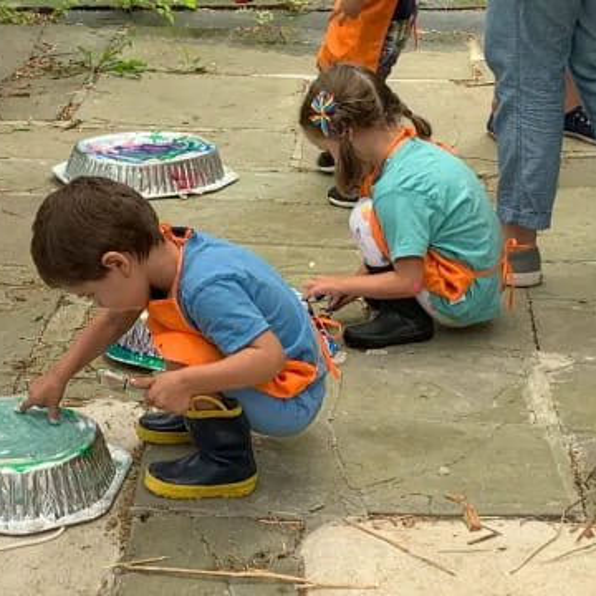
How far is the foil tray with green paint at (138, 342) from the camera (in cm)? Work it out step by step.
Opposite edges: (140, 316), (161, 370)
True span ≈ 16.3 cm
Apparent span = sqrt((161 - 140)^2 + (370 - 316)^2) = 58 px
Focal length ≈ 1380 px
Depth = focal length * true span / apparent span = 1380 * 16.3 / 58 = 387.8 cm
